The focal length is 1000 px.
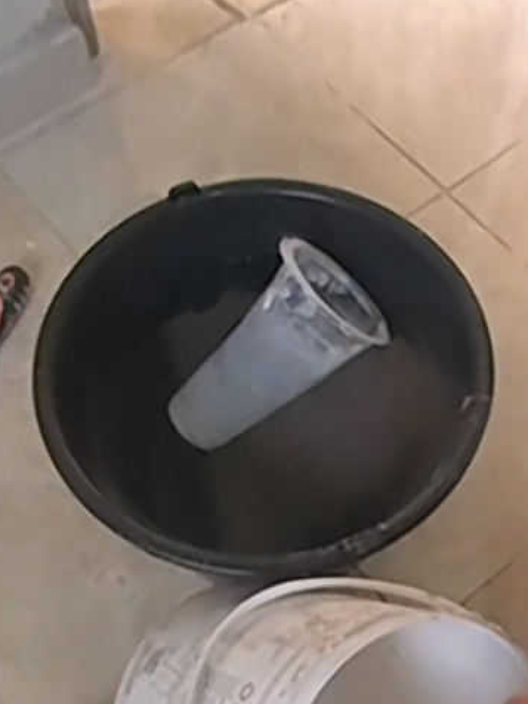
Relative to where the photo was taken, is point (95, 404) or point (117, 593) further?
point (117, 593)

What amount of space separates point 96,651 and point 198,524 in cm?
13.2

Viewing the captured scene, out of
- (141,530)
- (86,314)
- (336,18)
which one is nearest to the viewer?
(141,530)

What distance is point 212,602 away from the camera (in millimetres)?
579

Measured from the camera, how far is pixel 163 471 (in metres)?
0.681

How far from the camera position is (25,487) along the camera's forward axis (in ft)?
2.565

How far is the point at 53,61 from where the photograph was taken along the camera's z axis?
0.946 m

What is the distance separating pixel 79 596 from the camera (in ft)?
2.420

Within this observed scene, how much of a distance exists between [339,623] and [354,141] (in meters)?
0.576

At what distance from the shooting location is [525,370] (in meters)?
0.814

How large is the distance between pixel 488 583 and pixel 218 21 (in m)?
0.621

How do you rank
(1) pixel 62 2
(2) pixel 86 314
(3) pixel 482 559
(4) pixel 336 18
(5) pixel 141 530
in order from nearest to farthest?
(5) pixel 141 530 < (2) pixel 86 314 < (3) pixel 482 559 < (1) pixel 62 2 < (4) pixel 336 18

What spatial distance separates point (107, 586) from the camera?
2.430ft

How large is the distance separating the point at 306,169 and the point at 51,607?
454 millimetres

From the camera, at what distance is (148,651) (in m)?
0.580

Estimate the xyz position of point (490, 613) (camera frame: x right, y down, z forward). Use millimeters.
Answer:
(164, 189, 705)

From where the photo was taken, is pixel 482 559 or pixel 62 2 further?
pixel 62 2

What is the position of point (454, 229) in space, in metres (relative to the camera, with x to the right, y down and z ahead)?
(0.169, -0.107, 0.895)

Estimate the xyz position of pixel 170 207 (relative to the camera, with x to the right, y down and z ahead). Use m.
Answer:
(-0.060, -0.093, 0.677)

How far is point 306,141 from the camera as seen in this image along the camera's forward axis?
0.956 m

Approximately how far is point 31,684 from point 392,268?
38.8 cm

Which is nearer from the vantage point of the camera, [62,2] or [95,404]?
[95,404]

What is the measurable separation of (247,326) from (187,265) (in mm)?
58
